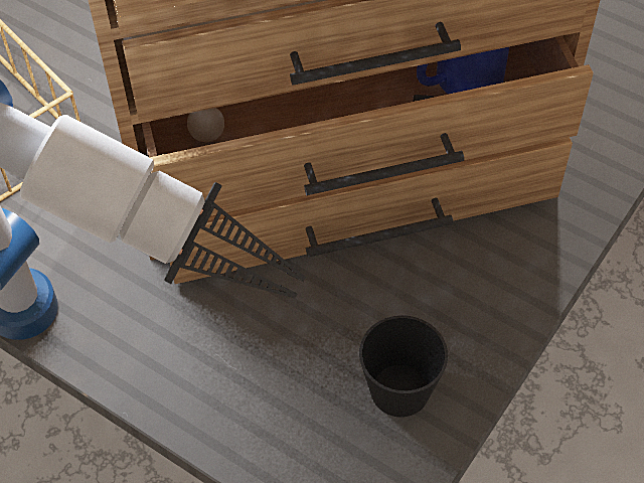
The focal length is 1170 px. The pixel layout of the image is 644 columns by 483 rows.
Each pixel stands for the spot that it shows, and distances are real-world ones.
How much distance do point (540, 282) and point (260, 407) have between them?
13.56 inches

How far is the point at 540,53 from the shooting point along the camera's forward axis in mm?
1282

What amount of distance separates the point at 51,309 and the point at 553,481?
1069mm

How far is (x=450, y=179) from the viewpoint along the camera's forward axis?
127.1cm

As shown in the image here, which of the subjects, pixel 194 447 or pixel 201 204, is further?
pixel 194 447

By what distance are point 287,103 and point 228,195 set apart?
158 millimetres

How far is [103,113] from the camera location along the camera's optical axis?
145.7 centimetres

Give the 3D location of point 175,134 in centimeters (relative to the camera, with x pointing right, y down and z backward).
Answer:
(-15.7, -11.5, -126.4)

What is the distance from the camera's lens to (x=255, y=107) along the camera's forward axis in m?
1.284

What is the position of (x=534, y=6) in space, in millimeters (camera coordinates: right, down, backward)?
(206, -228, -1137)

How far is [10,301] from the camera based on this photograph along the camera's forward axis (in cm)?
123.7

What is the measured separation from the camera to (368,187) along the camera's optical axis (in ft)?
4.084

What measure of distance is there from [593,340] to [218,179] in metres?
1.202

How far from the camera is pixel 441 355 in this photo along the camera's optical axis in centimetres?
118.3

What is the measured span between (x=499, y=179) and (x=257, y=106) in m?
0.279

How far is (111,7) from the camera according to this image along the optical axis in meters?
1.049

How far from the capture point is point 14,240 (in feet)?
3.863

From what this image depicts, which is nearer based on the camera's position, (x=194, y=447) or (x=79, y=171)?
(x=79, y=171)

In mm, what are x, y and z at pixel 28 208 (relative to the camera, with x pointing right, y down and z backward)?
(-343, -38, -1376)

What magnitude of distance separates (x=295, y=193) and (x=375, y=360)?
0.193 m
